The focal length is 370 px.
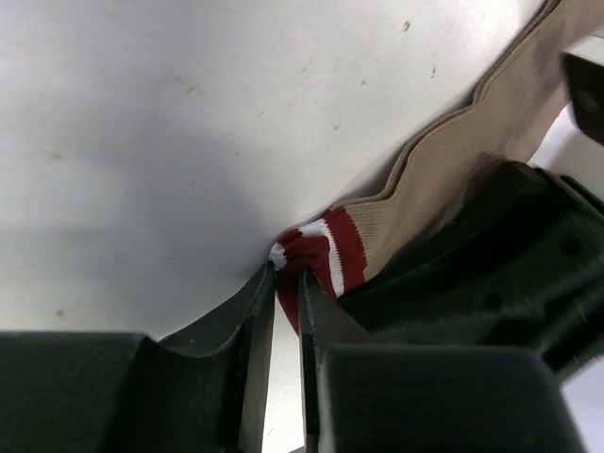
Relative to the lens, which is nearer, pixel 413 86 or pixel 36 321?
pixel 36 321

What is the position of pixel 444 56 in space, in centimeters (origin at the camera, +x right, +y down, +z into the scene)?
(5.5, -6.6, 14.0)

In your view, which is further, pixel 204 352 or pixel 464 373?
pixel 204 352

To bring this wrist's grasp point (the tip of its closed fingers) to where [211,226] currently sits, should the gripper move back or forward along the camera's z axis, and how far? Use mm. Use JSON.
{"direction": "back", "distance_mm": 25}

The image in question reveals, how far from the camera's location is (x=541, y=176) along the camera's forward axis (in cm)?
16.4

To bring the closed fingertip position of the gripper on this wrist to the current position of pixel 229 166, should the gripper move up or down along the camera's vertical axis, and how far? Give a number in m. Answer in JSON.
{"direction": "up", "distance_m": 0.037}

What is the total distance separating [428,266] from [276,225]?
8.3 centimetres

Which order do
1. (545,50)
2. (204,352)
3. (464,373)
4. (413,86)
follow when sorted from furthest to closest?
(545,50) → (413,86) → (204,352) → (464,373)

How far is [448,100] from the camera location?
15.6 cm

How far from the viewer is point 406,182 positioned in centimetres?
16.3

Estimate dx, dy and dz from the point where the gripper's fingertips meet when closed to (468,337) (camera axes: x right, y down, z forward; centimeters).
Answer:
(7.8, 2.9, 0.8)

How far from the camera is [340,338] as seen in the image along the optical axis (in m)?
0.077

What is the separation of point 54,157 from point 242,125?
0.049 m

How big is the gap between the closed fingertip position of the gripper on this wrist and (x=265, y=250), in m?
0.013

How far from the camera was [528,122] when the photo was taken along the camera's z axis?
18.9cm

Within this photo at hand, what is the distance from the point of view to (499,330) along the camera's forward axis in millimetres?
151

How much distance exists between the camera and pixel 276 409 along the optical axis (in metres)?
0.233

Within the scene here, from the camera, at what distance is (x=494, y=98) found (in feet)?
0.540

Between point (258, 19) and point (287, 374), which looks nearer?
point (258, 19)

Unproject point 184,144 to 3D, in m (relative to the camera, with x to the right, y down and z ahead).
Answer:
(-0.033, -0.024, 0.104)

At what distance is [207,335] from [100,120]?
58 millimetres

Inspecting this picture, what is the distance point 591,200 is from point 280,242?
13.7 centimetres

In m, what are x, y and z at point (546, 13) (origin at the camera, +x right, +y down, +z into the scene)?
(0.103, -0.090, 0.153)

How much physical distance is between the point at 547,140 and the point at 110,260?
250mm

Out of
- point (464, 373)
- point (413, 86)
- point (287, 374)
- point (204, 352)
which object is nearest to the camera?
point (464, 373)

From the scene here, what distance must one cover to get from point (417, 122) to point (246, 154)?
78 mm

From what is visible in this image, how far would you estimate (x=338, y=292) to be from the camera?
17.9cm
